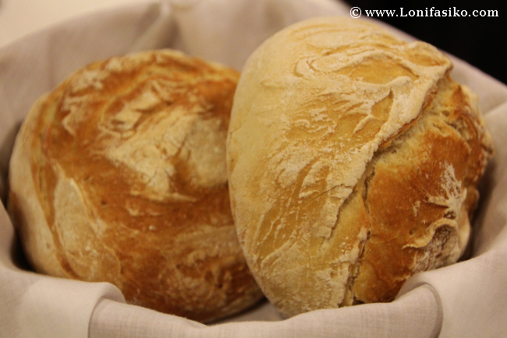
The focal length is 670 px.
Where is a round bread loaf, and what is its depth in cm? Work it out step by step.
Location: (351, 164)
Opposite edges: (332, 307), (367, 22)
Apparent size = √((367 - 332)² + (307 - 22)²) = 287 px
True size ≈ 12.5 cm
Distance from the camera = focal length × true size / apparent size = 670 × 12.5 / 287 = 29.2 cm
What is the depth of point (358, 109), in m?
0.284
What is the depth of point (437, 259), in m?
0.306
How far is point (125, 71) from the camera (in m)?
0.367
